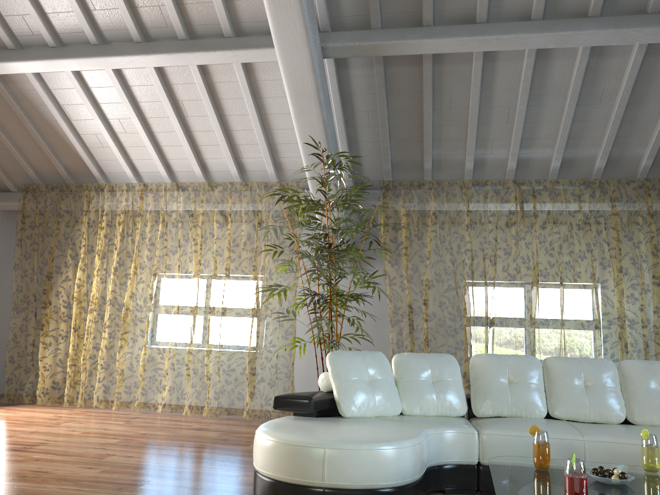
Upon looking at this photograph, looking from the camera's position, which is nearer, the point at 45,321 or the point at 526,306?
the point at 526,306

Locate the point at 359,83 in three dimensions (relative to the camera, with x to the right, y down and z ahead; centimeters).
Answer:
(27, -152, 531)

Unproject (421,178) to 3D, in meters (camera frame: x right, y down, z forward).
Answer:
(1.00, -0.75, 6.26)

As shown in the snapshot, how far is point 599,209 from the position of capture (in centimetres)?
1081

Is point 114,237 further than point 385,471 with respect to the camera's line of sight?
Yes

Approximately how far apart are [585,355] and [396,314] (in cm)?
371

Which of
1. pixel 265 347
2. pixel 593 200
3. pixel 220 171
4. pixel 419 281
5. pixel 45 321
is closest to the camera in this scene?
pixel 220 171

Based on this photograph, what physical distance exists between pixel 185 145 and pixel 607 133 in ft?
13.9

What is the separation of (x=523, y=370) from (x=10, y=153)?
20.0 feet

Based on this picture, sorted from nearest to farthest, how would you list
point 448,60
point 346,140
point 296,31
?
point 296,31 < point 448,60 < point 346,140

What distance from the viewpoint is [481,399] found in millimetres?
3748

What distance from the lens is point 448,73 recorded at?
5.12 meters

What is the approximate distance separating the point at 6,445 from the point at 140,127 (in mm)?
3298

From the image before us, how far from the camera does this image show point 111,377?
14822mm

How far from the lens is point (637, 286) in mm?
10538

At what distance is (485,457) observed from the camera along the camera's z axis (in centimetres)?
329

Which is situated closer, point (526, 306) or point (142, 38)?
point (142, 38)

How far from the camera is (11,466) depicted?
3.50 m

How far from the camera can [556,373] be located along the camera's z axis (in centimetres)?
379

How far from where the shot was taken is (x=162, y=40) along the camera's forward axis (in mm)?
5181

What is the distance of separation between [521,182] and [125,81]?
8.40 m

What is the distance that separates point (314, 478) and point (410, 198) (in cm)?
980

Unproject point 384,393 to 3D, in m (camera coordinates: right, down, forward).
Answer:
(0.34, 0.92, 3.61)
